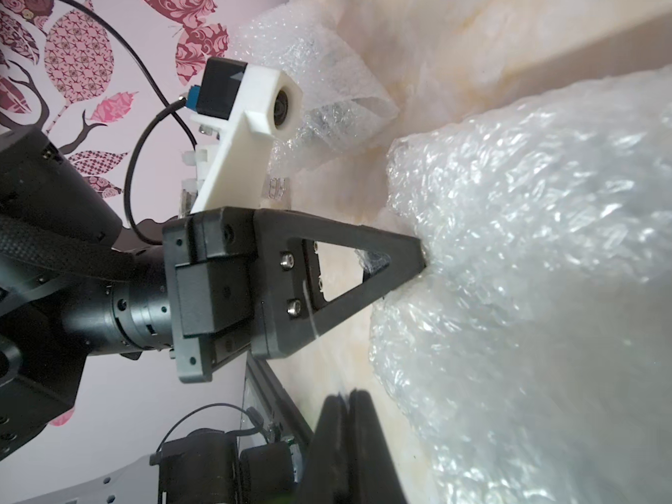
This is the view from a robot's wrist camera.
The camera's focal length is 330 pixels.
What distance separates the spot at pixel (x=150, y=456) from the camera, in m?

0.358

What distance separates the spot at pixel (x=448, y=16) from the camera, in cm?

23.6

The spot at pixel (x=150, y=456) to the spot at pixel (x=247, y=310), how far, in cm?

29.7

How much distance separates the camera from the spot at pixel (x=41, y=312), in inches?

7.2

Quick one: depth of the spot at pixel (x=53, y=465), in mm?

604

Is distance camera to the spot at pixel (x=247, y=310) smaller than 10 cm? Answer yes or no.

no

